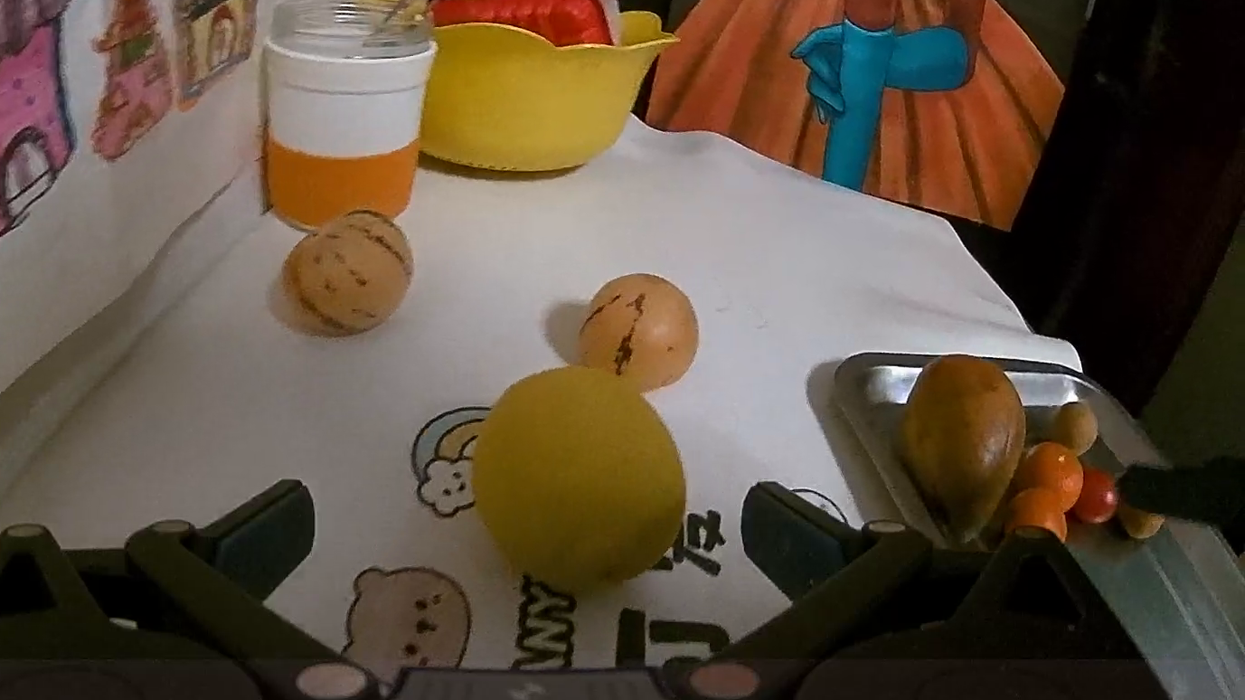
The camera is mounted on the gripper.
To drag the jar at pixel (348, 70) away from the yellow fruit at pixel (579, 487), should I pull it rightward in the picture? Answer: no
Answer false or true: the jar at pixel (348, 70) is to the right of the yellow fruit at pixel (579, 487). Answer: false
